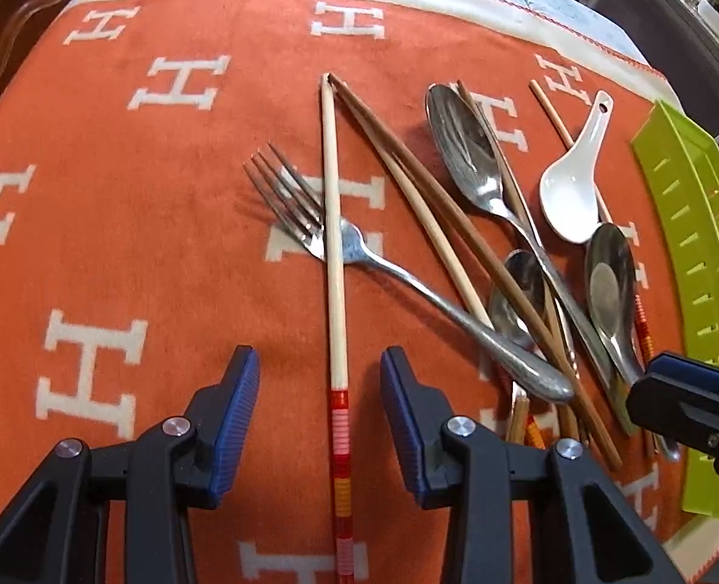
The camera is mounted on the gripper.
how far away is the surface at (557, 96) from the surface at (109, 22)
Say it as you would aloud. Thirty-two centimetres.
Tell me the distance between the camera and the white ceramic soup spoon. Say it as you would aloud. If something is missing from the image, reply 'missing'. Eighteen centimetres.
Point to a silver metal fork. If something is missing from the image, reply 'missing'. (368, 261)
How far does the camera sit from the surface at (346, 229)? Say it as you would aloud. Fifteen centimetres.
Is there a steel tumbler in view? No.
